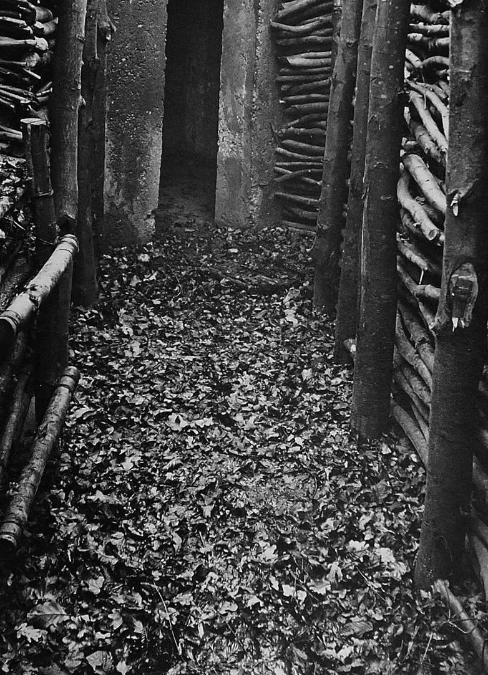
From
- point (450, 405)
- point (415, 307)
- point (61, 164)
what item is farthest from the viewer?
point (61, 164)

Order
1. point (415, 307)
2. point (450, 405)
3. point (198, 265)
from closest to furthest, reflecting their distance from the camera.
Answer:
point (450, 405)
point (415, 307)
point (198, 265)

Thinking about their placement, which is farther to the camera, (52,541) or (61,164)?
(61,164)

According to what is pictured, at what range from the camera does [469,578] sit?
3.85 metres

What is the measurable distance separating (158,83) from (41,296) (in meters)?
4.68

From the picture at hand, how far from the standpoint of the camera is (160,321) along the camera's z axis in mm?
6764

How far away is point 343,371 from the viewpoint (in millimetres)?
5956

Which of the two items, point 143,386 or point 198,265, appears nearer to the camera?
point 143,386

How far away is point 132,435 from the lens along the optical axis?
199 inches

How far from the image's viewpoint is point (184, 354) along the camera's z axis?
6.22m

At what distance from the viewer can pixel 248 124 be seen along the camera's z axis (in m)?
8.65

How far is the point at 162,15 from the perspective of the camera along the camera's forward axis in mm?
7860

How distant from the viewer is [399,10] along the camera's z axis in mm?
4540

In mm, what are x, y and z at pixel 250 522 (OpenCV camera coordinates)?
(34, 1011, 4429)

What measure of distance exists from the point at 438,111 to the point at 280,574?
8.61 ft

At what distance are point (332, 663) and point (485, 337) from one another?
1588mm

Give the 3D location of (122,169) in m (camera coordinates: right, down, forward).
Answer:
(-1.25, -1.73, 8.07)

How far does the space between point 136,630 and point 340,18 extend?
5.06 m

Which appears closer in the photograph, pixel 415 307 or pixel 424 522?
pixel 424 522

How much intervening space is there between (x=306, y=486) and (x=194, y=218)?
5079mm

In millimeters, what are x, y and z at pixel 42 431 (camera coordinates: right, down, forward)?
(-1131, 526, 4470)

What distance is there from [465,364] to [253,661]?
5.32 ft

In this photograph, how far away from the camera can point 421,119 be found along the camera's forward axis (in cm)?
468
